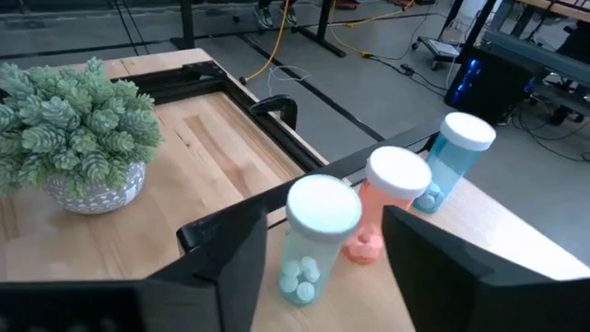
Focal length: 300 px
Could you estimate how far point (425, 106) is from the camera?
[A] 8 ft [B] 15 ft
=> [A]
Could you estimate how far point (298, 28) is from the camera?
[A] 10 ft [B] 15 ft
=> [A]
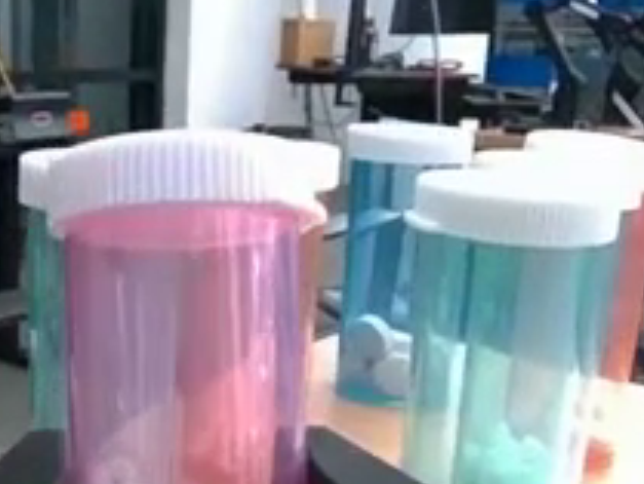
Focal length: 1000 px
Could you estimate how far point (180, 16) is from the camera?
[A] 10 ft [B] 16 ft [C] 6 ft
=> [B]
